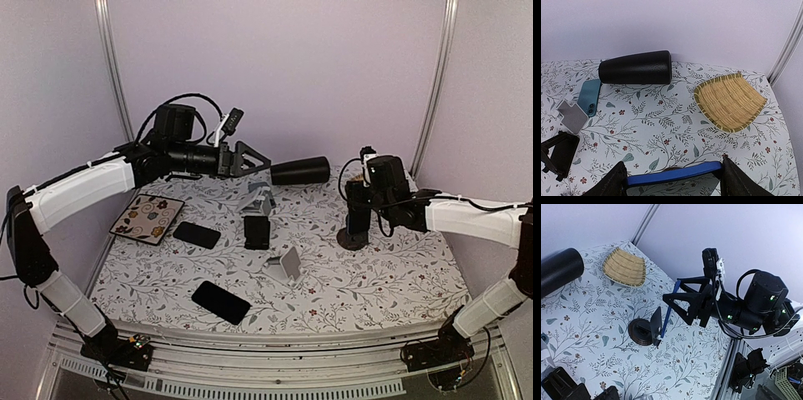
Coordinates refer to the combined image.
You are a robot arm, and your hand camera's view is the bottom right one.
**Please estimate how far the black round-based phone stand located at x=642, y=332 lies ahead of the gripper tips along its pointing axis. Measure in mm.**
I'd say 340 mm.

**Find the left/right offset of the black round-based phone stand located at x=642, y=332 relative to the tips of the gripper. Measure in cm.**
Maybe 13.6 cm to the left.

